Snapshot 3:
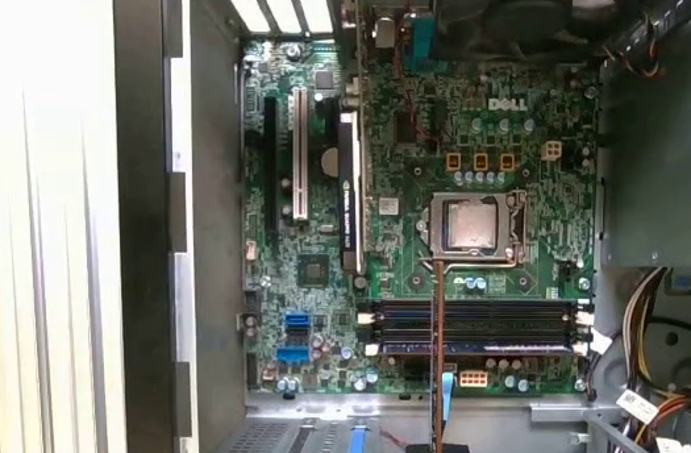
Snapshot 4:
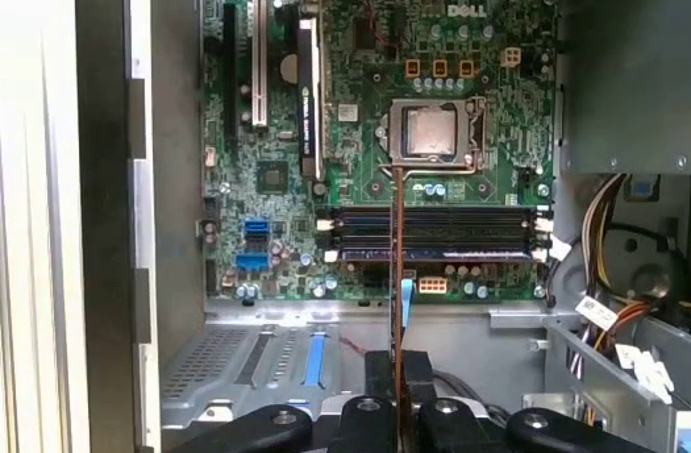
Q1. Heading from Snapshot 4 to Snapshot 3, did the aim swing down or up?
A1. up

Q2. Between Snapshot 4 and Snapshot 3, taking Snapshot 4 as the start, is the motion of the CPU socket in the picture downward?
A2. yes

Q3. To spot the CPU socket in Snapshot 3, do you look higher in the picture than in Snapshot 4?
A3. no

